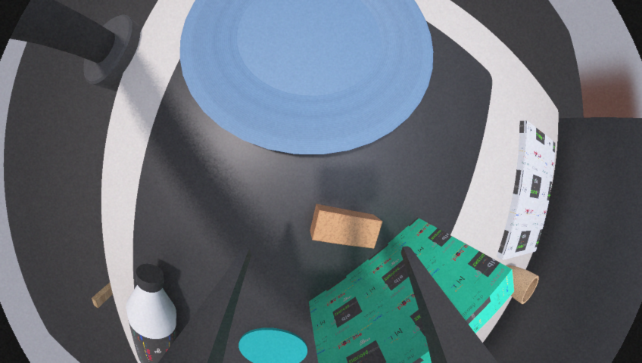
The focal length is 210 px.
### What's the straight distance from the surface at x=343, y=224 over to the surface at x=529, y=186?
12.4 in

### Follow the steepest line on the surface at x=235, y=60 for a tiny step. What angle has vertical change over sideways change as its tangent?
18 deg

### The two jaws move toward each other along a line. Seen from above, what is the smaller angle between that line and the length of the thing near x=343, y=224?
14 deg

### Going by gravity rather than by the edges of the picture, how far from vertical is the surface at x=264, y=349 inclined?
90 deg

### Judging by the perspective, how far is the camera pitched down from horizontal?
79 deg

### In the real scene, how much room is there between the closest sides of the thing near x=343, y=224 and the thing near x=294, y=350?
5.3 in

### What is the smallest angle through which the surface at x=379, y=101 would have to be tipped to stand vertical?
69 deg

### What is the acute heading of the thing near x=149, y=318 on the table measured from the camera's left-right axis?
69 deg

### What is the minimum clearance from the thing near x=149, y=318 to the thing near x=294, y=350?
3.1 in

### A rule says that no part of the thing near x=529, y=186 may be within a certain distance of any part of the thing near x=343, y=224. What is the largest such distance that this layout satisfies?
9.5 in

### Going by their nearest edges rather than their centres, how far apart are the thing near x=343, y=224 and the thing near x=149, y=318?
6.1 in

